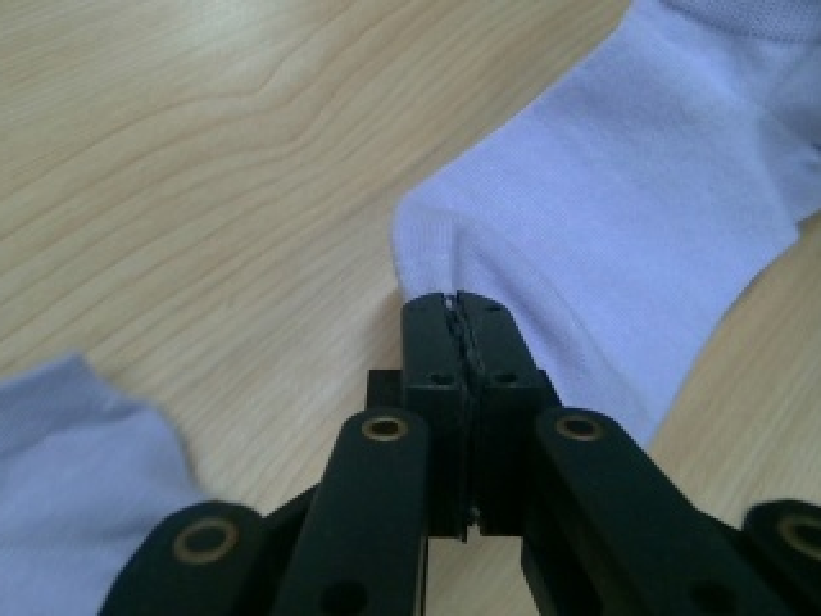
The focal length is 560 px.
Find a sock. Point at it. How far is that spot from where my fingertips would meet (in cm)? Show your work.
Where the fingertips would meet: pixel (443, 340), depth ≈ 11.2 cm
Sock: pixel (617, 211), depth ≈ 17.3 cm
Forward = object depth − fingertip depth = 17.3 − 11.2 = 6.1 cm
Right of the fingertips ≈ 6.0 cm
Down from the fingertips ≈ -3.6 cm
Straight-line distance = √(forward² + right² + down²) = √(6.1² + 6.0² + (-3.6)²) = 9.3 cm
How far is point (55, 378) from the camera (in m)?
0.13
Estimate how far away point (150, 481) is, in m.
0.13
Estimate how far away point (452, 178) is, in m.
0.17
